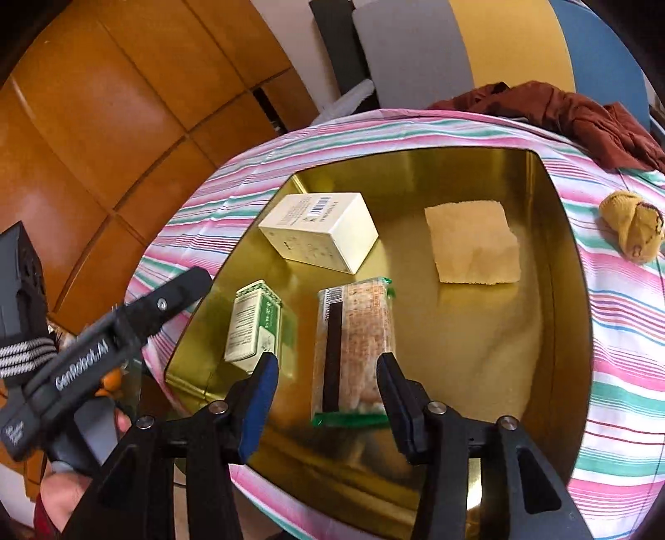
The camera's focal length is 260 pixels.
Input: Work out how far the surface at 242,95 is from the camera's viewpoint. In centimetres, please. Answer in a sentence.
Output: From the lens, the surface at 242,95 is about 82.0 centimeters away.
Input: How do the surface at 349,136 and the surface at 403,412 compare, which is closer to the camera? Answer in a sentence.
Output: In the depth comparison of the surface at 349,136 and the surface at 403,412, the closer one is the surface at 403,412.
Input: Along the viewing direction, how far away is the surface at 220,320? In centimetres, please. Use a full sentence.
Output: The distance from the camera to the surface at 220,320 comes out to 23.0 centimeters.
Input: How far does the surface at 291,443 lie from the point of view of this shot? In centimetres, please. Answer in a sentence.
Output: Measured from the camera, the surface at 291,443 is 16.0 centimeters away.
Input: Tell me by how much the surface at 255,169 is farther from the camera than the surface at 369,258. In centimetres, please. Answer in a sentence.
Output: The depth of the surface at 255,169 exceeds that of the surface at 369,258 by 29.3 centimeters.
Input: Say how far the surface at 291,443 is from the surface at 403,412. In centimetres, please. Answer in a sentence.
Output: The distance from the surface at 291,443 to the surface at 403,412 is 12.1 centimeters.
